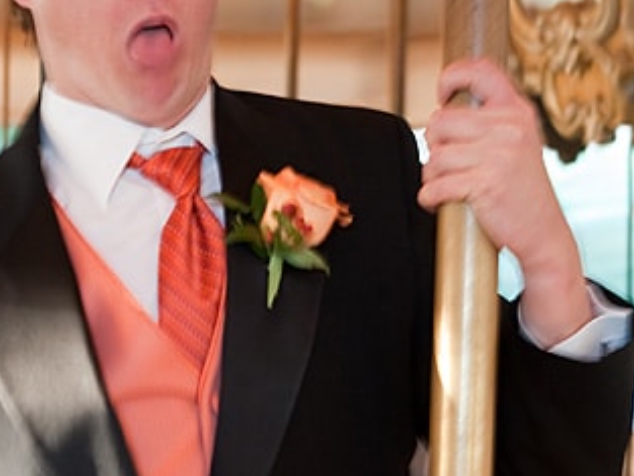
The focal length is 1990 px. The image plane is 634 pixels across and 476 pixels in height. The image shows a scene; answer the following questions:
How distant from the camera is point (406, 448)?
49.0 inches

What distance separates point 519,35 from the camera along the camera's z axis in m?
3.21

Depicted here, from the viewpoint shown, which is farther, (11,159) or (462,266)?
(11,159)

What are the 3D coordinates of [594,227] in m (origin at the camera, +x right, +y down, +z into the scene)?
(0.54, -0.02, 3.83)

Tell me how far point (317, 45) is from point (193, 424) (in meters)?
1.97

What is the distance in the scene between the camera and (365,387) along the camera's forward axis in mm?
1224

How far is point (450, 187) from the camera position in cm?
106

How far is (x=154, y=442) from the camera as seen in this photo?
1.18 metres

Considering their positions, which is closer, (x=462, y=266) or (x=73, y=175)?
(x=462, y=266)

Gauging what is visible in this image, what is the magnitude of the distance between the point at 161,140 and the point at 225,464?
216mm

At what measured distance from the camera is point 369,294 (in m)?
1.24

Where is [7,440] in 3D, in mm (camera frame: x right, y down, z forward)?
(-179, 117, 1163)

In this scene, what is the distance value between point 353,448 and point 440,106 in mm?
254

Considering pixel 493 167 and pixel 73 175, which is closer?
pixel 493 167

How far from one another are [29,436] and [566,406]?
0.31 metres

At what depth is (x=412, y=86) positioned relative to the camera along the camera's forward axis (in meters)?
3.15

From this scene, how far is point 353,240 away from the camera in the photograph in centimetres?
125

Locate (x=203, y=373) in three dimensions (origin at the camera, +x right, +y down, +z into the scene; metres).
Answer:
(-0.07, 0.08, 1.19)

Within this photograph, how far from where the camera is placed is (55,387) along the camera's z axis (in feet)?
3.82

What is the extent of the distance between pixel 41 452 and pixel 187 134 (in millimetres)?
231

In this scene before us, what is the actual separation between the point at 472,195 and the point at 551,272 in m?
0.10
